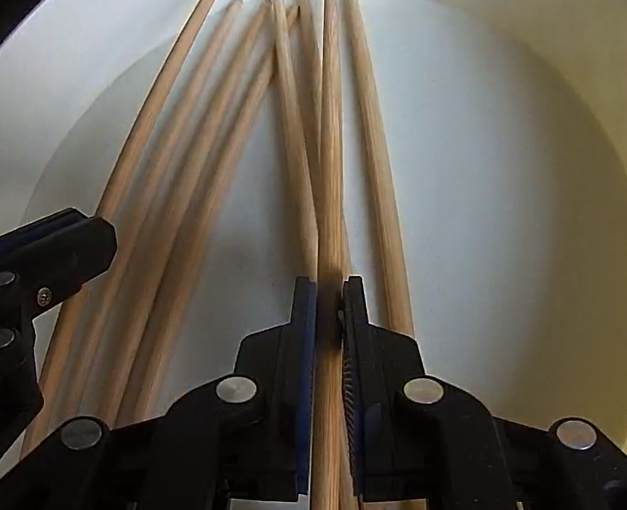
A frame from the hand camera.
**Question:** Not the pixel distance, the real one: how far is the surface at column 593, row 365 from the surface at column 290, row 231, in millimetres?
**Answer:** 108

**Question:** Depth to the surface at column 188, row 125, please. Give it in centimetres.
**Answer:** 19.5

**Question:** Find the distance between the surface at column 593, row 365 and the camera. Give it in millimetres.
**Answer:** 127

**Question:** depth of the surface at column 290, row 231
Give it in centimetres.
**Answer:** 16.8

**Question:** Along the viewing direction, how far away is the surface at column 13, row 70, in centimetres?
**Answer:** 18.2

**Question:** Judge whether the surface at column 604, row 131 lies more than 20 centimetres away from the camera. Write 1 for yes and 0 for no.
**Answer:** 0

